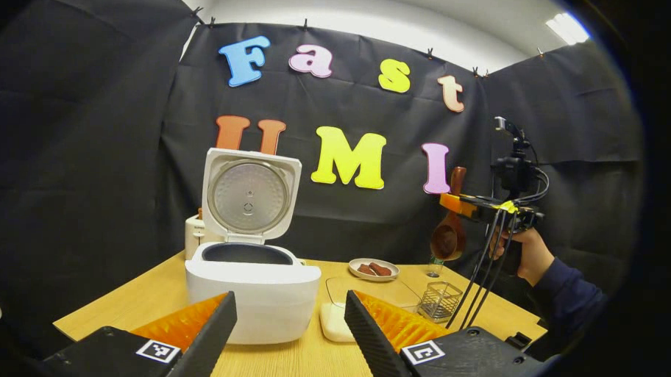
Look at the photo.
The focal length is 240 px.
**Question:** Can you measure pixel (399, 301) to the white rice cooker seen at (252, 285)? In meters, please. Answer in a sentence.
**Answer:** It's about 0.491 metres.

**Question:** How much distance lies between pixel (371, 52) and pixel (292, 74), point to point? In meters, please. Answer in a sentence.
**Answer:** My estimate is 0.479 metres.

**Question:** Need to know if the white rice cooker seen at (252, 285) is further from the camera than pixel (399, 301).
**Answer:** no

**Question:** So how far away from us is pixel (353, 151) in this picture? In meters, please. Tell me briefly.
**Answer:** Around 1.077 metres.

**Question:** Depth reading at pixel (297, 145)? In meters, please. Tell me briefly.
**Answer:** Maybe 1.021 metres.

